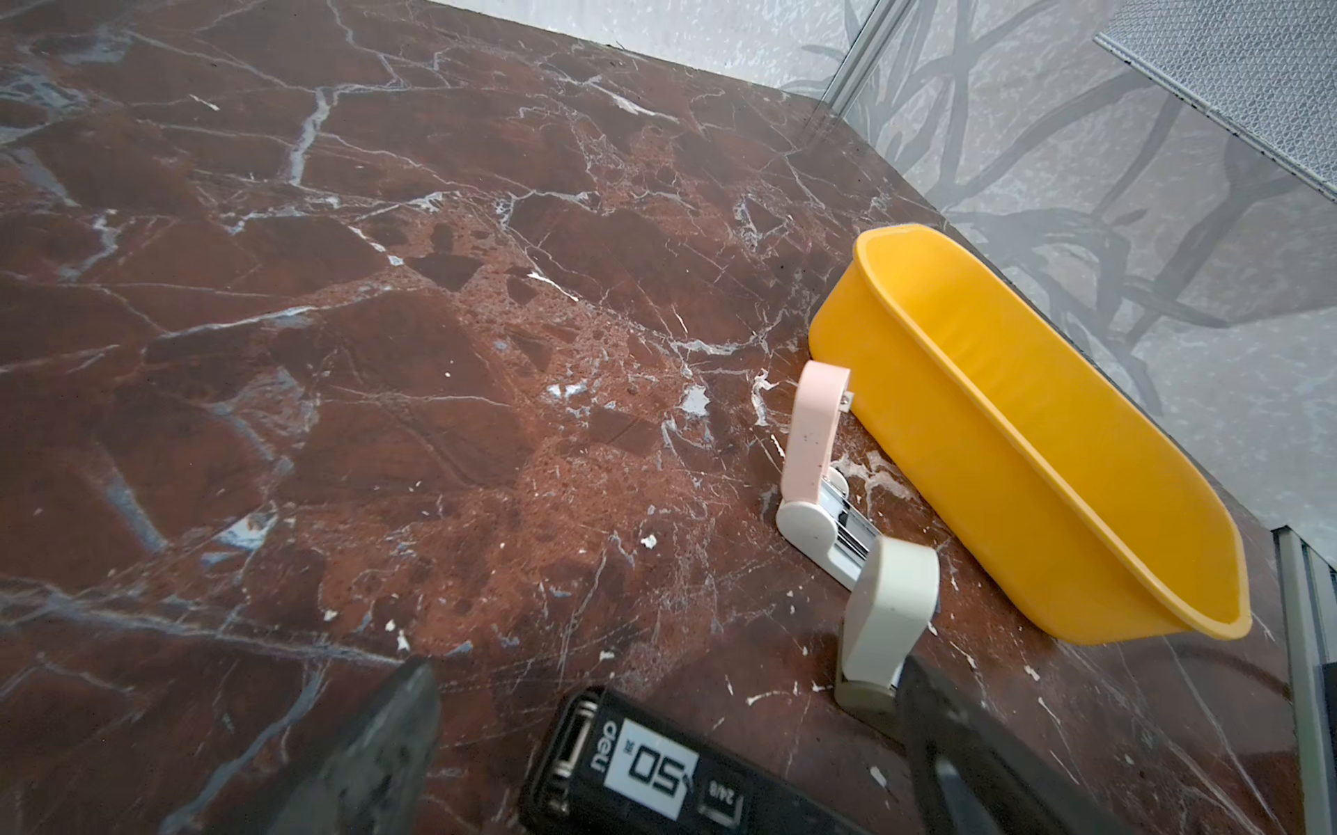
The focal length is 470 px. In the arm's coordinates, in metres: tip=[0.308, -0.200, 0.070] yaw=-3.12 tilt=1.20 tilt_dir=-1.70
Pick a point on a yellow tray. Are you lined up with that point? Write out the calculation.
Yellow tray: pixel (1079, 506)
Spot straight below the gripper: (618, 714)
Error right in the picture ≈ 0.193 m
Error up in the picture ≈ 0.079 m
Picture right, in the arm's axes = (cos(yaw), sin(yaw)) = (cos(-3.12), sin(-3.12)) = (-1.000, -0.022)
Picture up, in the arm's axes = (-sin(yaw), cos(yaw)) = (0.022, -1.000)
Move = error right · picture right + error up · picture up = 0.193 · (-1.000, -0.022) + 0.079 · (0.022, -1.000) = (-0.191, -0.083) m
New position = tip + move = (0.308, -0.200) + (-0.191, -0.083) = (0.117, -0.283) m
Distance to move = √((-0.191)² + (-0.083)²) = 0.208 m
Lined up (within 0.02 m)? 0.208 ≥ 0.02, so no
